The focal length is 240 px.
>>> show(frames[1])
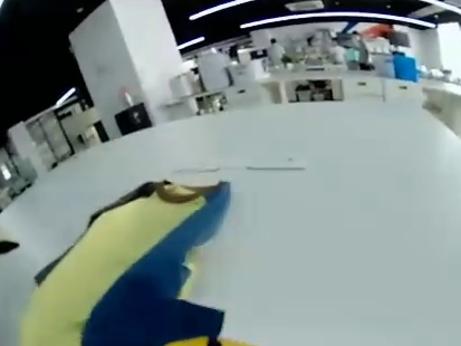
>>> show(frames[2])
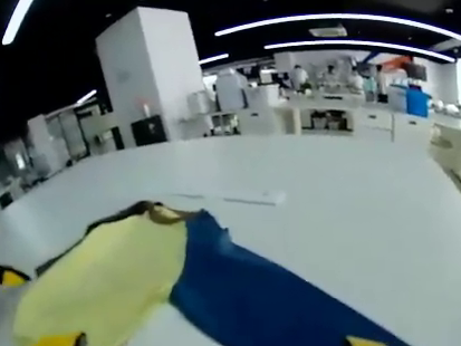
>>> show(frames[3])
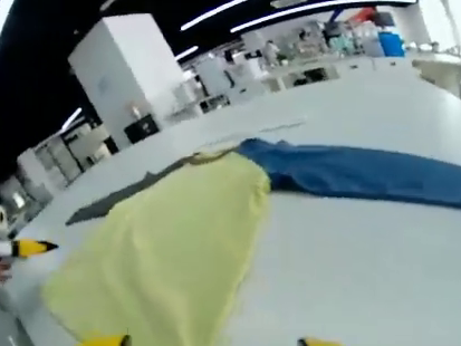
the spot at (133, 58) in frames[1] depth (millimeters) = 2442
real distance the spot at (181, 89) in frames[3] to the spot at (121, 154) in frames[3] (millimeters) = 1671
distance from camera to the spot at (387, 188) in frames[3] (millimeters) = 209
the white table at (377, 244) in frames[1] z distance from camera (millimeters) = 215
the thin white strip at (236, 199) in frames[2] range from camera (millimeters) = 493
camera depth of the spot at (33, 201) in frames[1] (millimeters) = 833
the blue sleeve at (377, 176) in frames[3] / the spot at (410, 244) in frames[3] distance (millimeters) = 112
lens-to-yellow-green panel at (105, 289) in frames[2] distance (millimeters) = 267
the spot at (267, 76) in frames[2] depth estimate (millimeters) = 5879
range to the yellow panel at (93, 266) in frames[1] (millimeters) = 270
